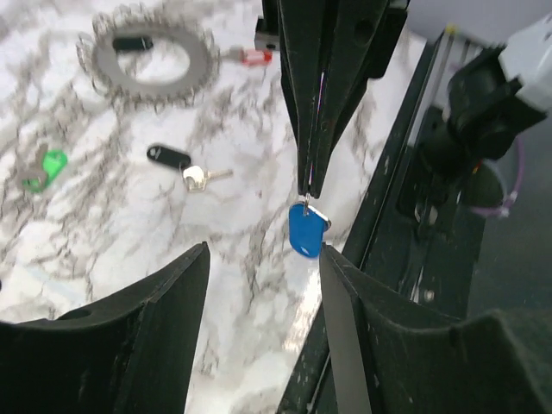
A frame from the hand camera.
Would shifting the gripper to the right, as the camera sees it, shrink its sideways misalignment with the black-capped key located at (x=169, y=157)?
no
For a person standing where the camera is and facing the same way, which hand, left or right, is farther from the black-capped key located at (x=169, y=157)?
right
Trimming the image from the top edge downward, which of the blue key located at (x=309, y=224) or the black-capped key located at (x=169, y=157) stays visible longer?
the blue key
